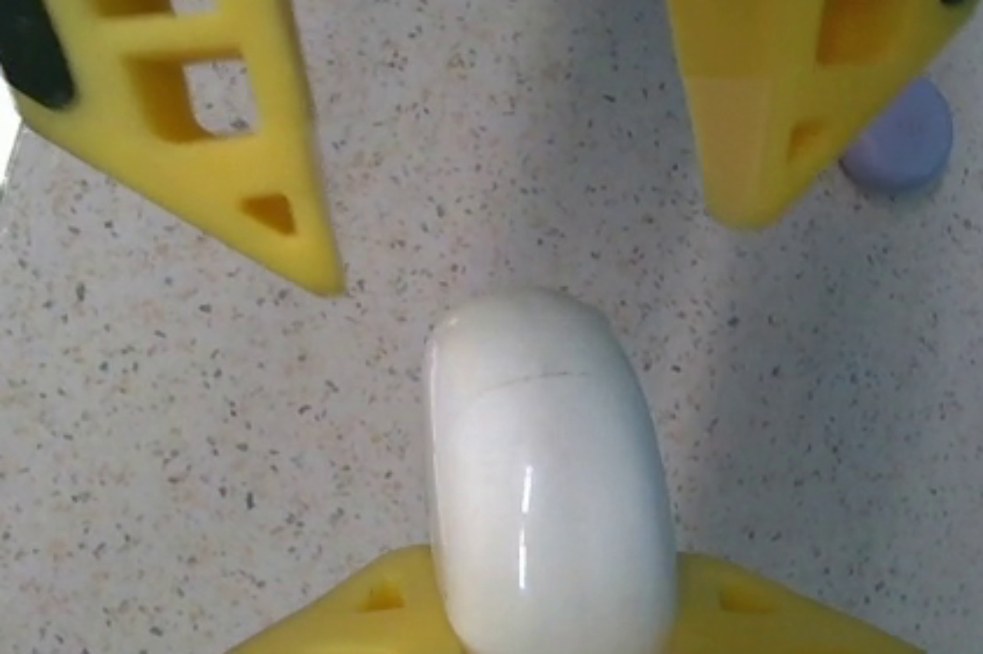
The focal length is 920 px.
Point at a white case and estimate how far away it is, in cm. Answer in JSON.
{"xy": [543, 520], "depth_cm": 7.1}
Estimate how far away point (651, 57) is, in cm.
34.7
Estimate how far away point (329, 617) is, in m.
0.077
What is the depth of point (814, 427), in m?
0.359
